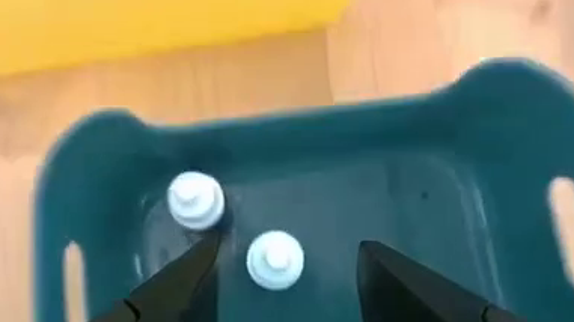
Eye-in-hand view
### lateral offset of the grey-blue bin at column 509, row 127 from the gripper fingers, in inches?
right by 2.9in

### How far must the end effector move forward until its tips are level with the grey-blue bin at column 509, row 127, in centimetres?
approximately 5.4cm

